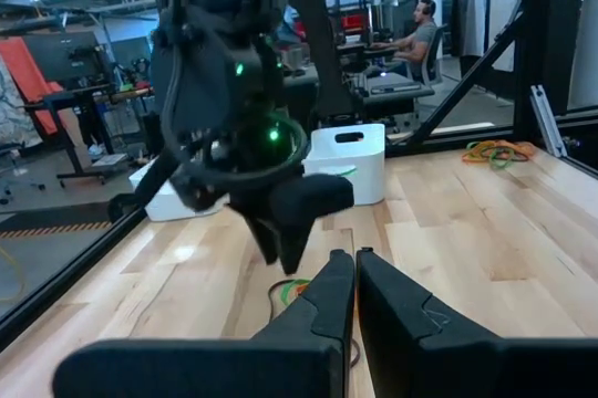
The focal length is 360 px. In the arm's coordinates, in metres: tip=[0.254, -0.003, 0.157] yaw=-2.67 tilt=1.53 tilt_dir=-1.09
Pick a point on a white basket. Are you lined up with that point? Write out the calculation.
White basket: at (352, 159)
Where the gripper would land, going straight down: below the image
Offset right in the image ~ 0.020 m
Offset up in the image ~ 0.388 m
Image right, in the arm's axes = (cos(yaw), sin(yaw)) = (cos(-2.67), sin(-2.67)) = (-0.891, -0.454)
Image up, in the arm's axes = (-sin(yaw), cos(yaw)) = (0.454, -0.891)
Move = offset right * image right + offset up * image up = 0.020 * (-0.891, -0.454) + 0.388 * (0.454, -0.891) = (0.158, -0.355) m
Goal = tip + move = (0.254, -0.003) + (0.158, -0.355) = (0.412, -0.358) m
Distance to move = sqrt(0.158**2 + (-0.355)**2) = 0.389 m
Lined up (within 0.02 m)? 0.389 >= 0.02, so no
